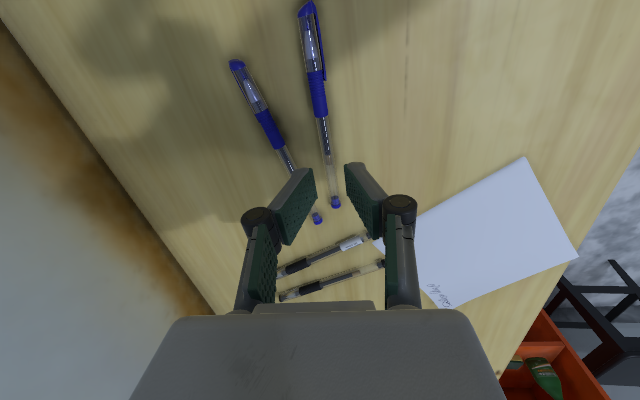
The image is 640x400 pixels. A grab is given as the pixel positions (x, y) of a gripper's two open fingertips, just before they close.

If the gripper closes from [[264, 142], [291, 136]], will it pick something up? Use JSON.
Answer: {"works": true}

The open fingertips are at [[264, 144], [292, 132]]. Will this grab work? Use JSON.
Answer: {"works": true}

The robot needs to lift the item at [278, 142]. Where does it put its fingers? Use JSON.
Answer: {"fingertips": [[257, 135], [278, 104]]}

